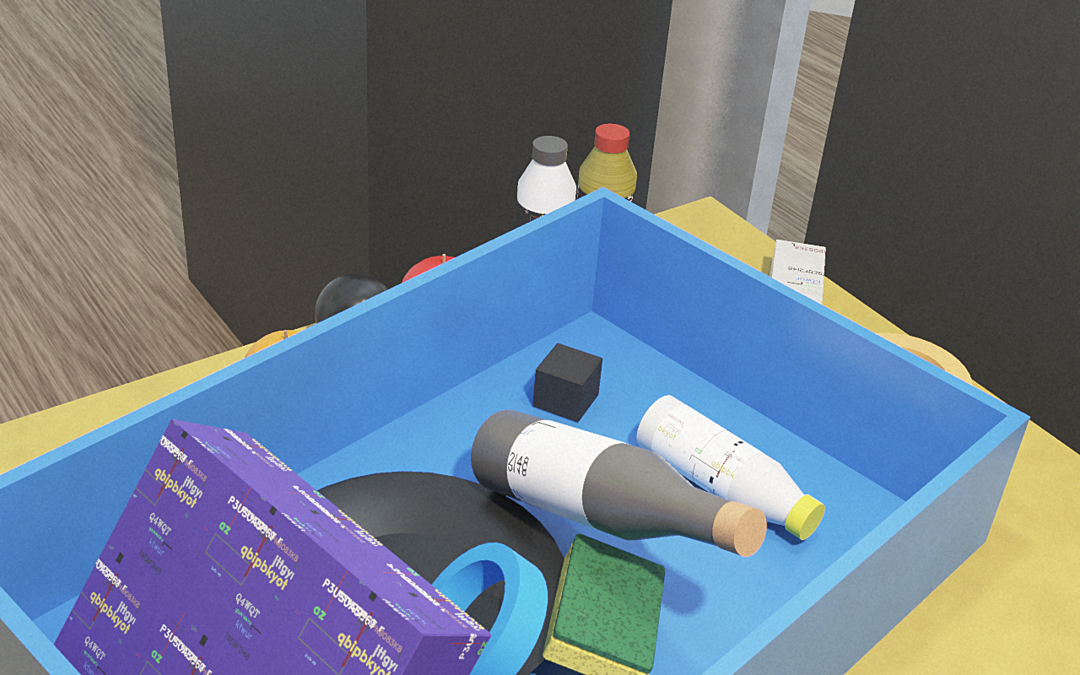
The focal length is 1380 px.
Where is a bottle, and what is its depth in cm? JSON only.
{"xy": [726, 465], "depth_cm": 100.6}
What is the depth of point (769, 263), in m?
1.309
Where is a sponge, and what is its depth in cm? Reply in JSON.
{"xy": [605, 611], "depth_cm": 87.9}
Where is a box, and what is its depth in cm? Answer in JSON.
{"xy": [253, 579], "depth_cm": 75.3}
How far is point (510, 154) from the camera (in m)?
2.059
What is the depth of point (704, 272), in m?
1.104
